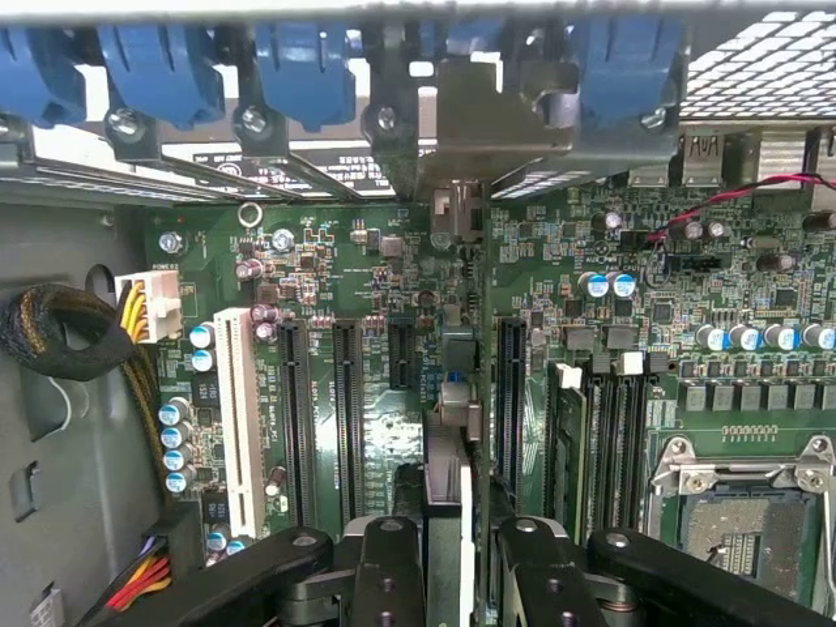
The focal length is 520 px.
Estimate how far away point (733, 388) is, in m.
0.196
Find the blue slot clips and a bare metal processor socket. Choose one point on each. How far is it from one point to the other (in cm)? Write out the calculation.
Blue slot clips: pixel (295, 64), depth ≈ 6.6 cm
Bare metal processor socket: pixel (745, 517), depth ≈ 20.4 cm
Gap in the image plane ≈ 18.5 cm
Depth gap = 20.4 - 6.6 = 13.8 cm
Distance = √(gap in the image plane² + depth gap²) = √(18.5² + 13.8²) = 23.1 cm
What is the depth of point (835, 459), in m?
0.201
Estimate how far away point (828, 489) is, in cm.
20.2
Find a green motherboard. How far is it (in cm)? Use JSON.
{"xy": [732, 281], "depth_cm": 19.1}
